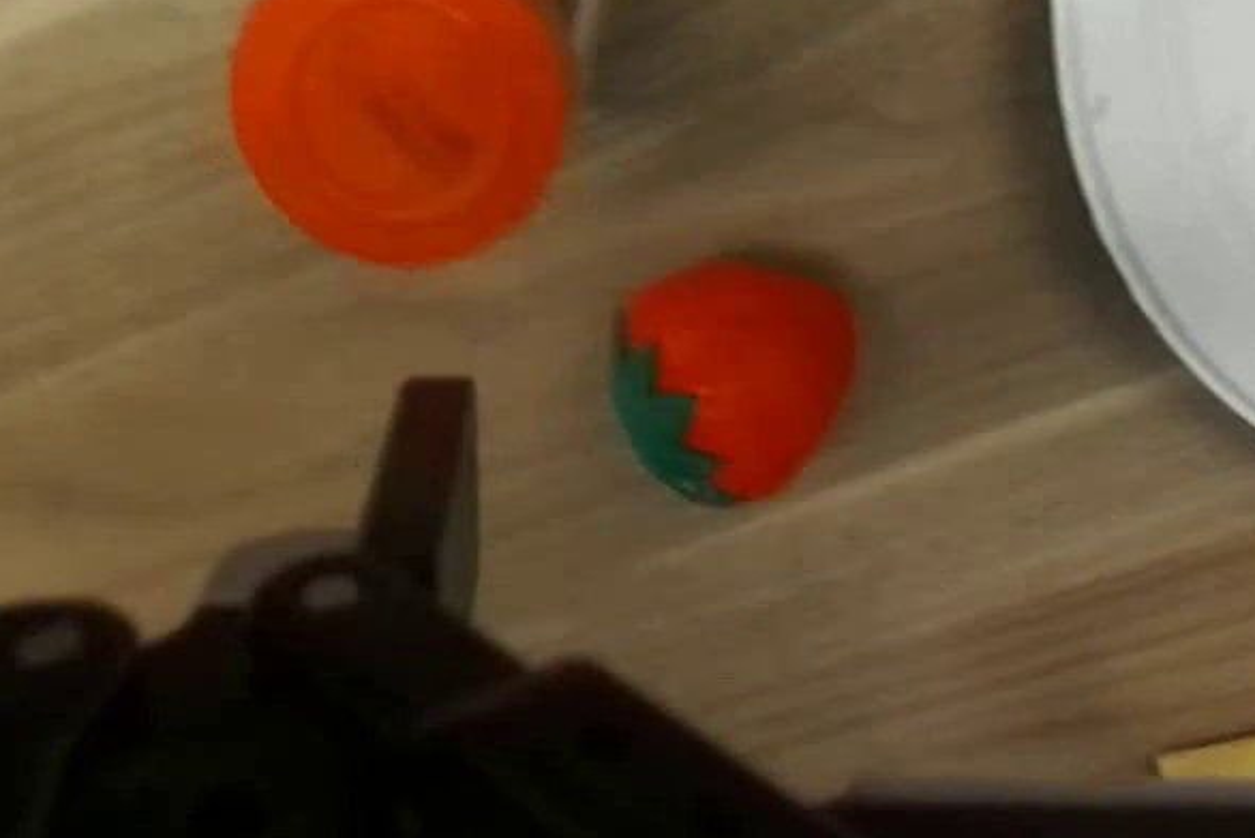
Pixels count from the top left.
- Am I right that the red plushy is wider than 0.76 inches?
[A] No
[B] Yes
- B
